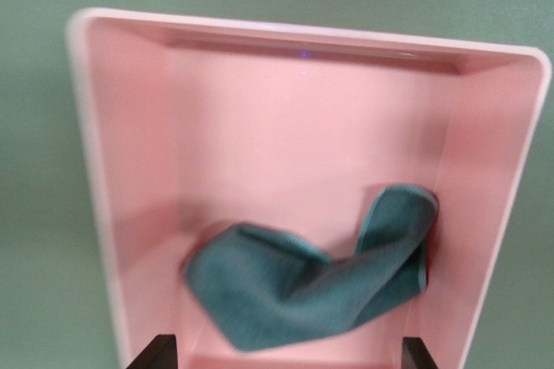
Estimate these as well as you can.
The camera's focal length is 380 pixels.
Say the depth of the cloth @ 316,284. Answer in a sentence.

The estimated depth of the cloth @ 316,284 from the camera is 31.7 cm.

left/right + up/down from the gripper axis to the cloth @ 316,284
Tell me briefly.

It's 1.1 cm to the right and 2.2 cm down.

